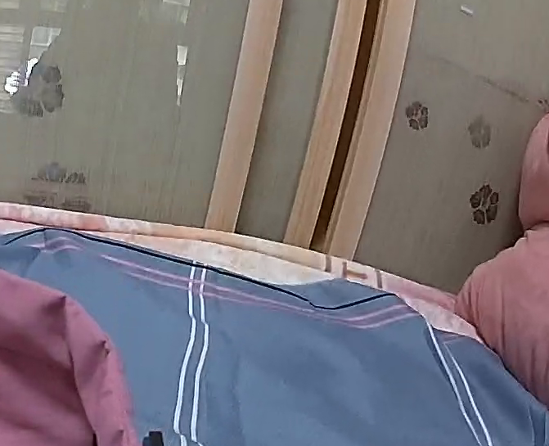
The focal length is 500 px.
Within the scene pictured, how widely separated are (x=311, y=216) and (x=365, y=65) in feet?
0.93

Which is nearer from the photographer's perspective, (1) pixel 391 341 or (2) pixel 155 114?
(1) pixel 391 341

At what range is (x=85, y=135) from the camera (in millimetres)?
740

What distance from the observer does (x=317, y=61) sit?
819 mm

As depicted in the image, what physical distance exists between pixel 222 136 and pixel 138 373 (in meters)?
0.49

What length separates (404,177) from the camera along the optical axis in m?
0.89

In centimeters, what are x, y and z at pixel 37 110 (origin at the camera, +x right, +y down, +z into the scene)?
(-35.3, -18.7, 71.0)

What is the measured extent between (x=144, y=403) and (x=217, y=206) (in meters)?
0.50

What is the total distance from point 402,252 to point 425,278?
8.3 cm

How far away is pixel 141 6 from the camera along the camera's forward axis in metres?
0.70

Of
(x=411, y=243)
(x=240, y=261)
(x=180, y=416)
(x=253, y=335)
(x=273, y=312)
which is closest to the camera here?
(x=180, y=416)

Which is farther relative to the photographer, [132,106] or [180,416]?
[132,106]

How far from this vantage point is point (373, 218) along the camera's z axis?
2.937ft

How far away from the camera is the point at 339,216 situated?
2.882ft

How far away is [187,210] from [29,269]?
36.2 centimetres

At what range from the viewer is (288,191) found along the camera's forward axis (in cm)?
87.3

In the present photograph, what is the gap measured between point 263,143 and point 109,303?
0.46 m

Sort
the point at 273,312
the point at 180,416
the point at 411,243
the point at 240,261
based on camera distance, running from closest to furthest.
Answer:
the point at 180,416 < the point at 273,312 < the point at 240,261 < the point at 411,243

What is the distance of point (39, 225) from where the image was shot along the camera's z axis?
0.63 meters

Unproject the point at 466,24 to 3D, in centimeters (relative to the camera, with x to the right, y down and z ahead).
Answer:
(36.9, -36.8, 82.9)

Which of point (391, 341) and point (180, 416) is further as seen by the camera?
point (391, 341)

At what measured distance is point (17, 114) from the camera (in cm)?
70.2

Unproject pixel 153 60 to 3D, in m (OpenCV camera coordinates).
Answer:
(-0.170, -0.254, 0.733)
